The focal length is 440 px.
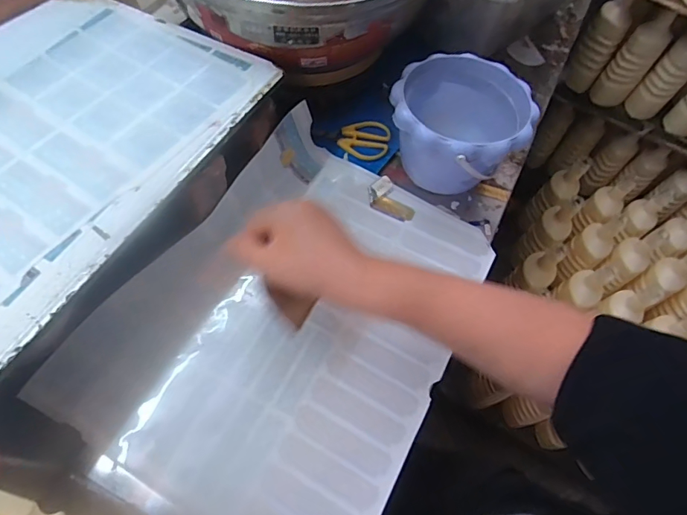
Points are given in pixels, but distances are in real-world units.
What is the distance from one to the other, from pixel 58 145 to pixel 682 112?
123.1cm

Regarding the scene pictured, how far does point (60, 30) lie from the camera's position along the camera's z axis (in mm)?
482

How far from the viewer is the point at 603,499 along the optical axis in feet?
1.165

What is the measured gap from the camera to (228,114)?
0.421 m

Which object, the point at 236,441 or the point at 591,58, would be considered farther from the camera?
the point at 591,58

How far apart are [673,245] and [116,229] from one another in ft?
3.703

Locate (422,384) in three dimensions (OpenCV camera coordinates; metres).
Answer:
(0.077, 0.125, 0.438)

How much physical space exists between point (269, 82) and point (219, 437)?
1.133 ft

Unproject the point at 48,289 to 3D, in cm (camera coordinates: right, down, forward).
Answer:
(-22.5, 2.4, 33.4)

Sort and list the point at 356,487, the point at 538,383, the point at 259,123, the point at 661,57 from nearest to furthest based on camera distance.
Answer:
the point at 538,383 → the point at 356,487 → the point at 259,123 → the point at 661,57

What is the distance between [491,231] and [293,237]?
10.93 inches

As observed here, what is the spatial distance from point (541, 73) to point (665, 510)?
1.977 ft

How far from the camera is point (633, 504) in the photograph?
1.104ft

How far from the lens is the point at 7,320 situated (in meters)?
0.323

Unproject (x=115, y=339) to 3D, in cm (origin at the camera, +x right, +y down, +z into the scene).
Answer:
(-22.5, 8.1, 43.6)

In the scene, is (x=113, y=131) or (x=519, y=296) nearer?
(x=519, y=296)

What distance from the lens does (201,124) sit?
41.5 cm

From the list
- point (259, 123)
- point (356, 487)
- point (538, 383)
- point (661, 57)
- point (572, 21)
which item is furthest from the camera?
point (661, 57)

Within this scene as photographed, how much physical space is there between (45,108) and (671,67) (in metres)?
1.146

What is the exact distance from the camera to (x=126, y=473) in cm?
38.7

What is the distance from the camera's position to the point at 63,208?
370 mm

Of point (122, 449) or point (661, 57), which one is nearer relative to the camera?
point (122, 449)

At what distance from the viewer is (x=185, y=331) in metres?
0.452
